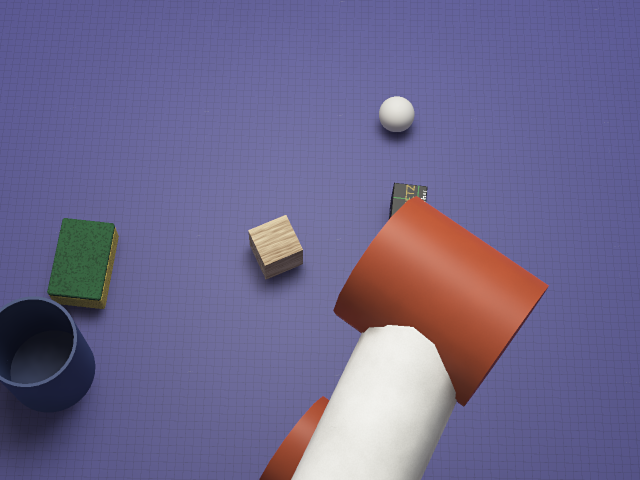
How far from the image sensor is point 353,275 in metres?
0.718

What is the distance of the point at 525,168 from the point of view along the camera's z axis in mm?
1243

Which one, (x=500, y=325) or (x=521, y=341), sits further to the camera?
(x=521, y=341)

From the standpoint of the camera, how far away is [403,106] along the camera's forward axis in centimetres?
122.4

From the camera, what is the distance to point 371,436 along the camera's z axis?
697 millimetres

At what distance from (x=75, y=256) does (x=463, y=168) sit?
17.06 inches

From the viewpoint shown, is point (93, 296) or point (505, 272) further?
point (93, 296)

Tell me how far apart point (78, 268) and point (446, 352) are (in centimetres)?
55.5

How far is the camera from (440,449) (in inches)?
44.28

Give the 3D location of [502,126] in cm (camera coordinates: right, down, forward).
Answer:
(20.7, -12.9, 126.2)

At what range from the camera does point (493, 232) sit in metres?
1.213

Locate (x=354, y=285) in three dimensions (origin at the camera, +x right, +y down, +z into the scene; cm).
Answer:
(2.2, 2.9, 72.0)

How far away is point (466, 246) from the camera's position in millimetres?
723

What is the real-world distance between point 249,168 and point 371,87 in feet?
0.565

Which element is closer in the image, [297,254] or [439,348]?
[439,348]

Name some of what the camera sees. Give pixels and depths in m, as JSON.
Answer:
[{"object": "ball", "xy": [396, 114], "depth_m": 1.222}]

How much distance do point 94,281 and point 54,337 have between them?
73mm

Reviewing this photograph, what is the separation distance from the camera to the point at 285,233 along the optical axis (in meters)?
1.161
